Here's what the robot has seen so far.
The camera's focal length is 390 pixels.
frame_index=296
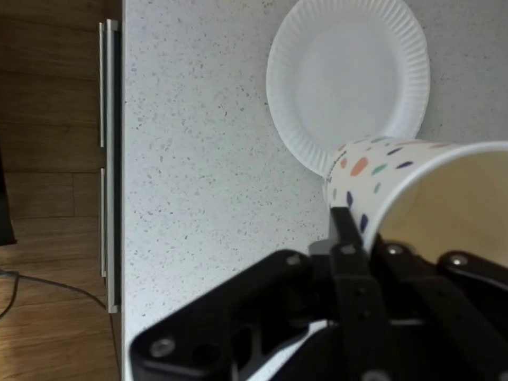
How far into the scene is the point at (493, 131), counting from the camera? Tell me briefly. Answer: Depth: 0.558 metres.
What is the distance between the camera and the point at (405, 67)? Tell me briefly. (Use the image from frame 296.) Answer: About 0.449 metres.
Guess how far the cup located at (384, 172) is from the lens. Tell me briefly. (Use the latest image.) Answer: I'd estimate 0.156 metres.
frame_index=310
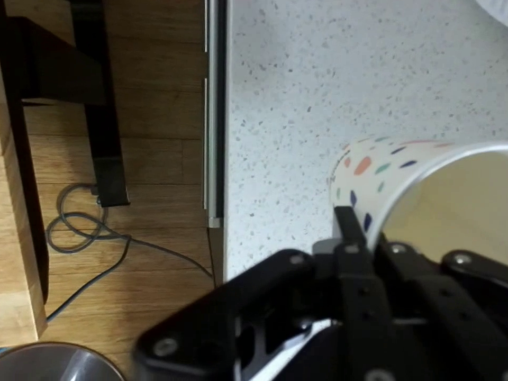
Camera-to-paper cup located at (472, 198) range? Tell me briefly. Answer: Around 0.192 metres.
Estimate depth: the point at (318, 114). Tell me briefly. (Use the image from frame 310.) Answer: The camera is 0.284 metres from the point at (318, 114).
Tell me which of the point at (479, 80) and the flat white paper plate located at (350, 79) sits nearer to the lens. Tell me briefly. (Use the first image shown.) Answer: The flat white paper plate located at (350, 79).
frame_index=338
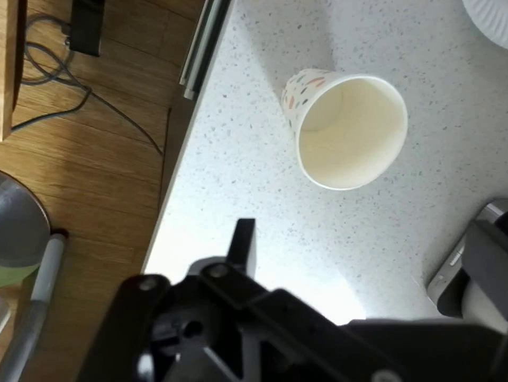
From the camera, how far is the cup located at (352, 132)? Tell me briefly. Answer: About 0.343 metres.
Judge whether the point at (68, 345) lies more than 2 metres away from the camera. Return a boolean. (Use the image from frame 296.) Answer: false
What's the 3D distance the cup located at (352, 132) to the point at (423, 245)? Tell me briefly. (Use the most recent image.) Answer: Best guess: 0.211 metres.
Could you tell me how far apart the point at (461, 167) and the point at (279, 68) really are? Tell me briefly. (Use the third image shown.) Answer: Best guess: 0.244 metres.
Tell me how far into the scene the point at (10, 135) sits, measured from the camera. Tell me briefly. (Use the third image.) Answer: Roughly 1.187 metres from the viewpoint.
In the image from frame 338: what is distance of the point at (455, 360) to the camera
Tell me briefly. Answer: That's 0.081 metres.
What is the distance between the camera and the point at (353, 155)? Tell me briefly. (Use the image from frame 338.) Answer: The point at (353, 155) sits about 0.325 metres away.
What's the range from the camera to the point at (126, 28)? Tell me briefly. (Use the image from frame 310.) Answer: The depth is 1.048 metres.
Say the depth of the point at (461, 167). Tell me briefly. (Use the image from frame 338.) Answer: Depth: 0.429 metres.
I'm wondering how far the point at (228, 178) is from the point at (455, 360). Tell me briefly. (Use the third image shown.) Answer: Around 0.320 metres.
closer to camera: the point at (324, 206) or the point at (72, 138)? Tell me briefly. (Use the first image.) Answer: That's the point at (324, 206).
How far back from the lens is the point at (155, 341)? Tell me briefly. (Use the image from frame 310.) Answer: Close to 0.090 metres.
